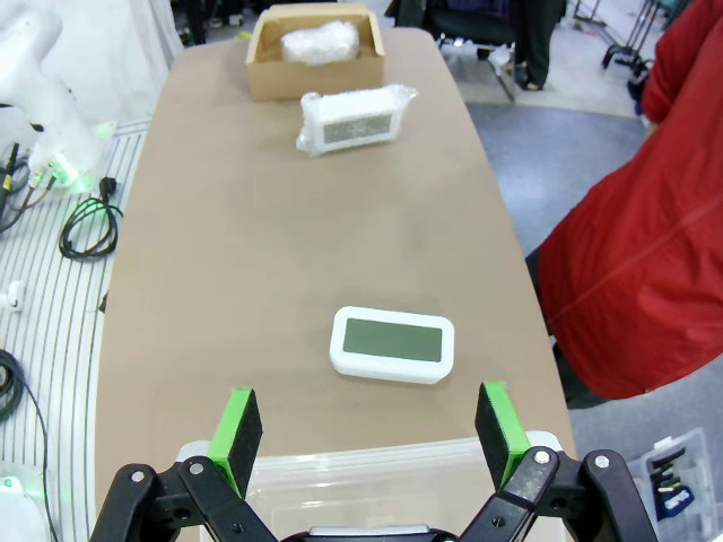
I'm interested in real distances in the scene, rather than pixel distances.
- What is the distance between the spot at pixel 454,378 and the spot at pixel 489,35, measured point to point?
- Approx. 196.7 centimeters
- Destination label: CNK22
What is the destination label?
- CNK22
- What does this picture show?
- It shows a gripper above a brown table with a white screen device, a wrapped one and an open cardboard box, while a person in red stands beside it.
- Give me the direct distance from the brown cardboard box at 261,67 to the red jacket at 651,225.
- Approx. 65.0 centimeters
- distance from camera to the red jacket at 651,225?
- Approx. 43.3 centimeters
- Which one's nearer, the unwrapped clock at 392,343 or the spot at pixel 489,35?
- The unwrapped clock at 392,343
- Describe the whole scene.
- A gripper with black arms and green pads reaches over a long brown table holding a white device with a grey-green screen, a similar device in clear wrap, and an open cardboard box with another wrapped item inside. A clear plastic container sits at the near end of the table, and a person in red stands on the right. On the left, a white robot arm and some black cables are on a ridged metal surface.
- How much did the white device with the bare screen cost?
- I can't tell from the photo.
